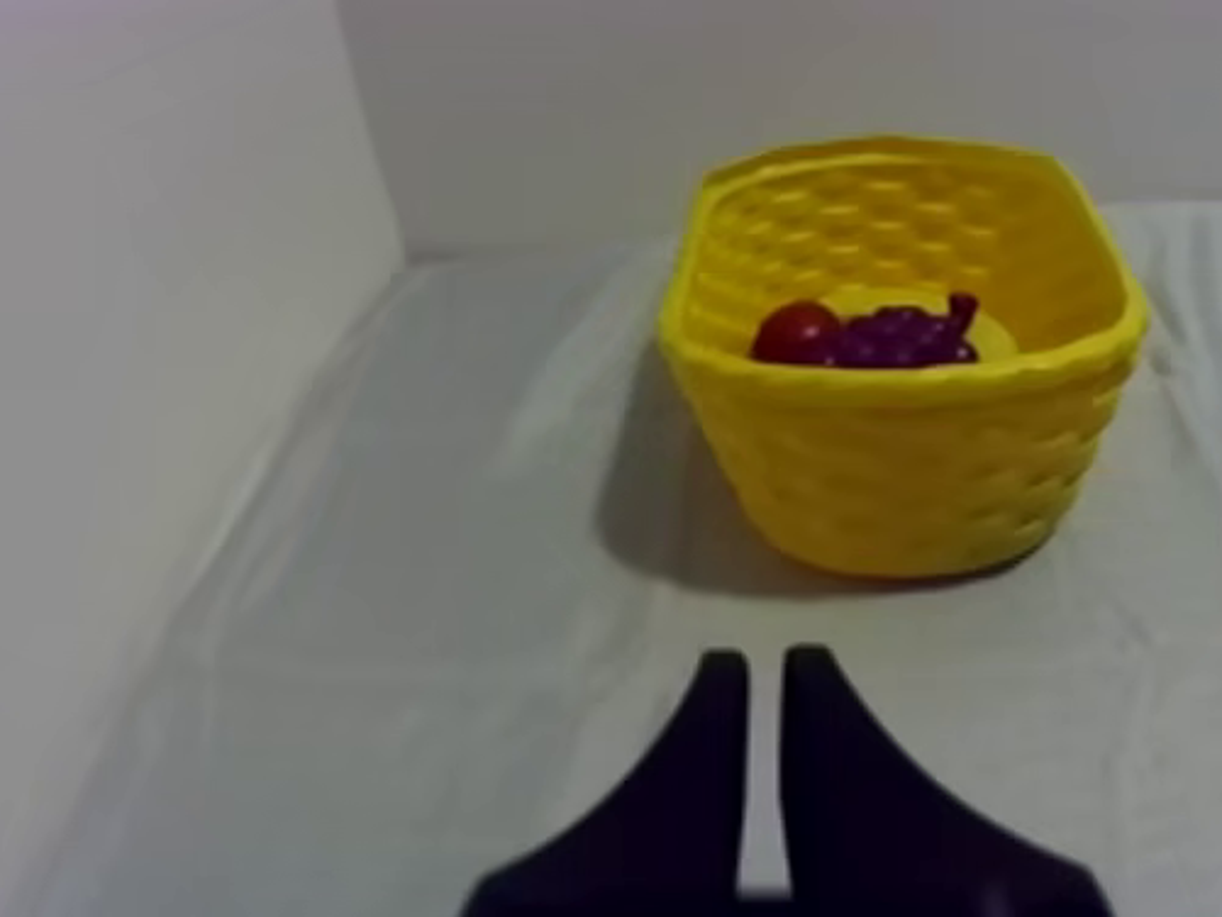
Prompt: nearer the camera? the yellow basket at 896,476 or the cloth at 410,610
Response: The yellow basket.

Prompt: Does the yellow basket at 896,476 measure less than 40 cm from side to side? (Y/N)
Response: Y.

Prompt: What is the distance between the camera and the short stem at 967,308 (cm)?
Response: 46.5 cm.

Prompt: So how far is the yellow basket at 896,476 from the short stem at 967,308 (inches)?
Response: 6.2 in.

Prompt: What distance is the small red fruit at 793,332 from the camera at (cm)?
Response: 47.2 cm.

